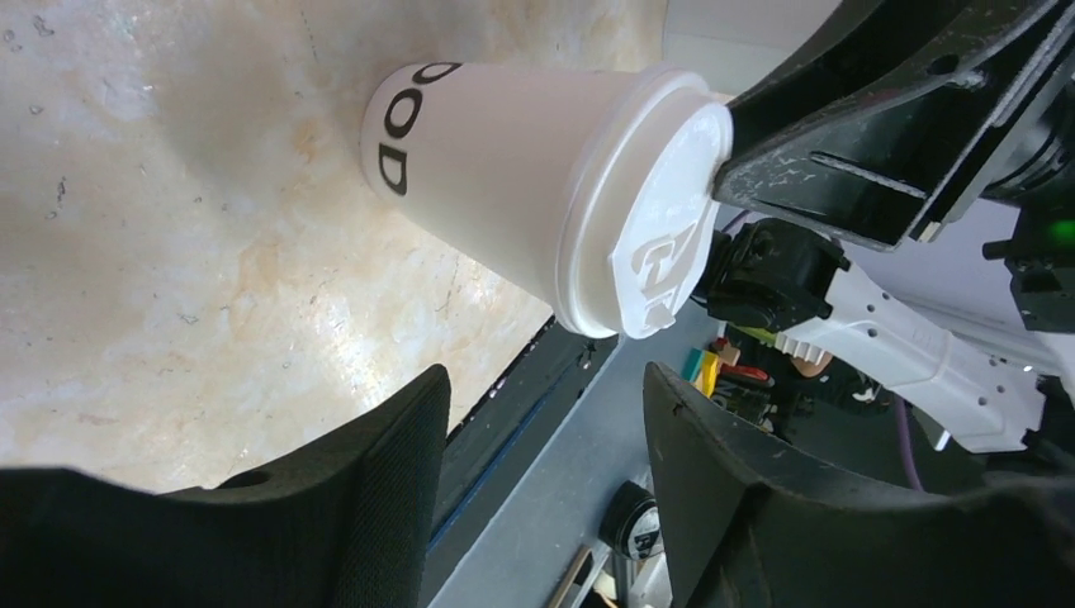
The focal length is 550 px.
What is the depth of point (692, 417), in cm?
10.3
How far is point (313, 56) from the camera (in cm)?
18.4
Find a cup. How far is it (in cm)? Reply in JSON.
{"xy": [547, 165], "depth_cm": 15.0}
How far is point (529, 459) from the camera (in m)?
0.449
